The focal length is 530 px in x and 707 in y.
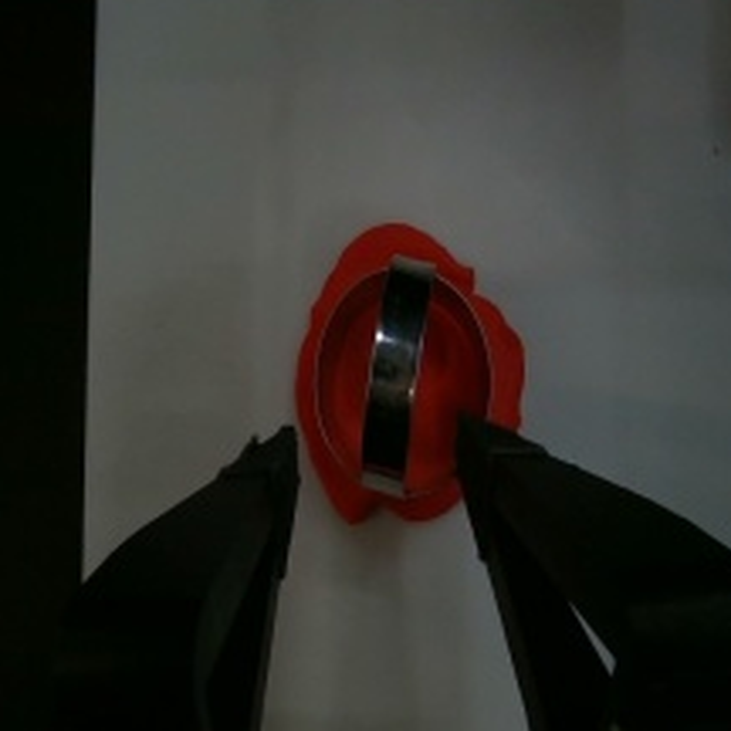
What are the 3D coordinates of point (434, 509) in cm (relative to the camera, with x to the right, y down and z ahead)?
(2.5, 4.0, 19.4)

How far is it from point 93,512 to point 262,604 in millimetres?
132

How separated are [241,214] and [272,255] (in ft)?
0.059

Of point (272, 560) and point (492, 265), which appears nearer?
point (272, 560)

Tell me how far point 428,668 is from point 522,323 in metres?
0.105

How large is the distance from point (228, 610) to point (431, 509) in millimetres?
121

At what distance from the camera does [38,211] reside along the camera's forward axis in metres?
0.220

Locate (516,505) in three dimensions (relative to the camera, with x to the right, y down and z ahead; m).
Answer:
(0.030, 0.021, 0.106)

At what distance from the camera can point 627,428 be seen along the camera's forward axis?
0.200m

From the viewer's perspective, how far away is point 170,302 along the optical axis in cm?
21.4

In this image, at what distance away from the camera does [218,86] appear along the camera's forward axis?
0.717 ft

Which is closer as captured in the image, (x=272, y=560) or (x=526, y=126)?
(x=272, y=560)

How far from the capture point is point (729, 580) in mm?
73

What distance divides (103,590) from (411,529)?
0.142m

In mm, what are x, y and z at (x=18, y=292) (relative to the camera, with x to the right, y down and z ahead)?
(-147, -23, 218)

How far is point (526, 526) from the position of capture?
10.3 centimetres

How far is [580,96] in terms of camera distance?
20.8 centimetres

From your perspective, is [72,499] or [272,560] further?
[72,499]

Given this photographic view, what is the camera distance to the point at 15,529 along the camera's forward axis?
0.693 feet

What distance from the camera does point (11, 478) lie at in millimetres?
213

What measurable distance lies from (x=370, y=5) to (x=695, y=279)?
14.9cm
